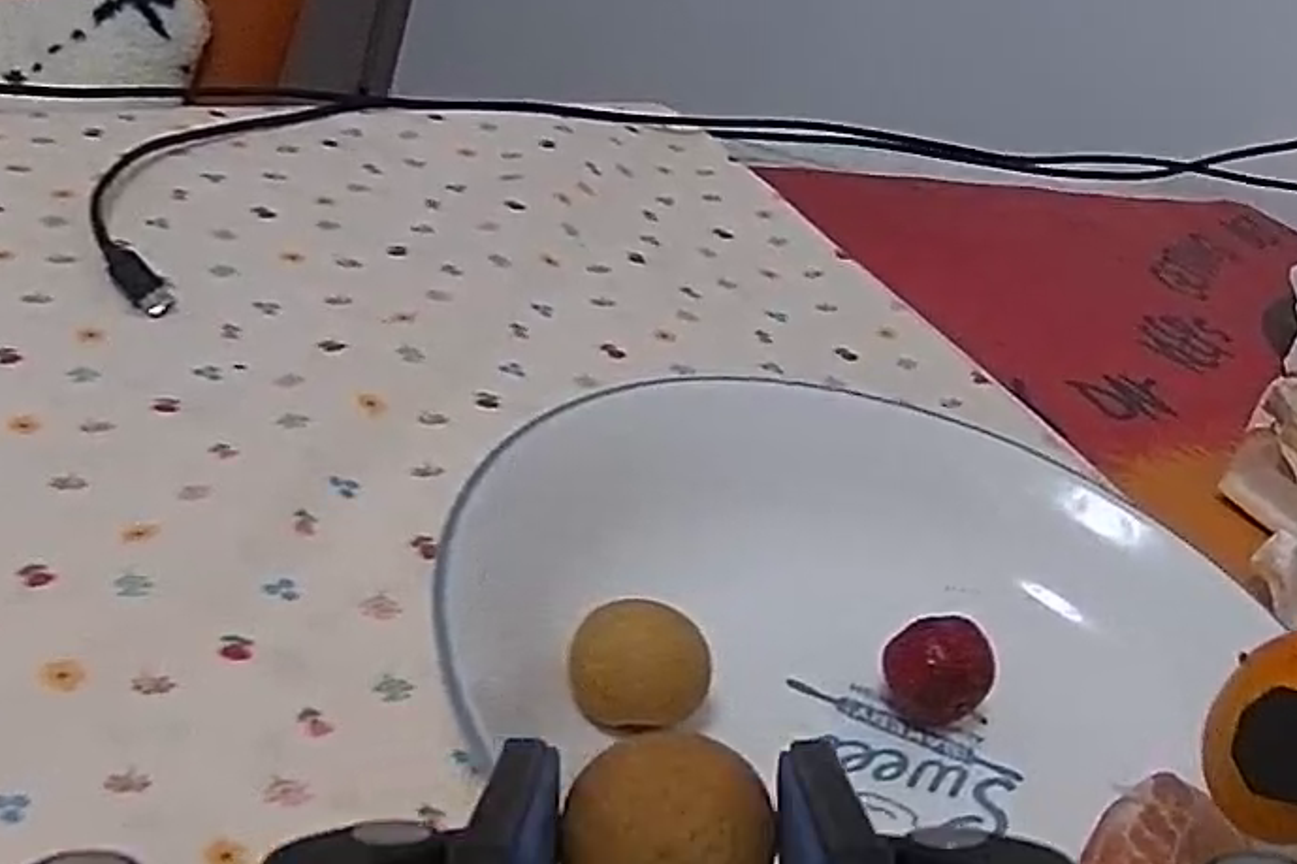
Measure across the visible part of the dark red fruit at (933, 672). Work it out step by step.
Actual size ≈ 2.4 cm
Edge pixels: (887, 696), (989, 644)
Size in the image = √((989 − 887)² + (696 − 644)²) = 114 px
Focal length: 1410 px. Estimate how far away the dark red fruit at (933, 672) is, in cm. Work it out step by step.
Depth = focal length × actual size ÷ size in the image = 1410 × 2.4 ÷ 114 = 29.7 cm
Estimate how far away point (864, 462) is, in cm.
34.2
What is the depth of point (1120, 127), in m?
0.979
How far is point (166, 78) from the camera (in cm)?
71.0
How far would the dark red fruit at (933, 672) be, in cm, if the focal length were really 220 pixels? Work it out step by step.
Depth = focal length × actual size ÷ size in the image = 220 × 2.4 ÷ 114 = 4.6 cm
